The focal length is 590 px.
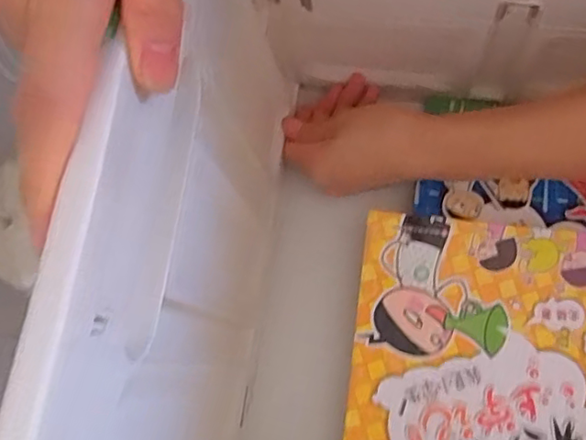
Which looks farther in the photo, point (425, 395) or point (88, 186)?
point (425, 395)

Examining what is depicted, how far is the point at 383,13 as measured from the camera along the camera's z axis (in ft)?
1.211

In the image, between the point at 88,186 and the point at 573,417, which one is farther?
the point at 573,417

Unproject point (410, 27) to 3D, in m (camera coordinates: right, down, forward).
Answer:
(0.078, -0.124, 0.377)

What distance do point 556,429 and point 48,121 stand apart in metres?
0.351

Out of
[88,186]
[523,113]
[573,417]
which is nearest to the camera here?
[88,186]

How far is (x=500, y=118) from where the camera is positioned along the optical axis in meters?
0.334

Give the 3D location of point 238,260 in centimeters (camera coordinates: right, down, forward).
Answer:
(-3.4, 2.8, 40.8)

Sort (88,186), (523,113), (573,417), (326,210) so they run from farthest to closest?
(326,210) → (573,417) → (523,113) → (88,186)

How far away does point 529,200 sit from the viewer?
420mm

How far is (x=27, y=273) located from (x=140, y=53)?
0.318 meters

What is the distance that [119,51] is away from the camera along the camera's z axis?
0.670 feet

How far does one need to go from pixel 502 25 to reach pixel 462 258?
0.156 metres

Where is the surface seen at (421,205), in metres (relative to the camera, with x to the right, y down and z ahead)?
(0.098, -0.011, 0.433)

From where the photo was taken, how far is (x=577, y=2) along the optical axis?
0.325 meters

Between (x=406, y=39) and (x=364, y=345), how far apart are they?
21.0 cm

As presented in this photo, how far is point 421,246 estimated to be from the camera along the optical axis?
16.09 inches

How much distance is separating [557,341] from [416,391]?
0.103m

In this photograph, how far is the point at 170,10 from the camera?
20.0 cm

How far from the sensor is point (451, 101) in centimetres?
45.3

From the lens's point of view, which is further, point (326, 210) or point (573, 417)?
point (326, 210)

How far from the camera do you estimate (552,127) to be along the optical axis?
12.19 inches

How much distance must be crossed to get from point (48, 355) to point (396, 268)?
26.9cm
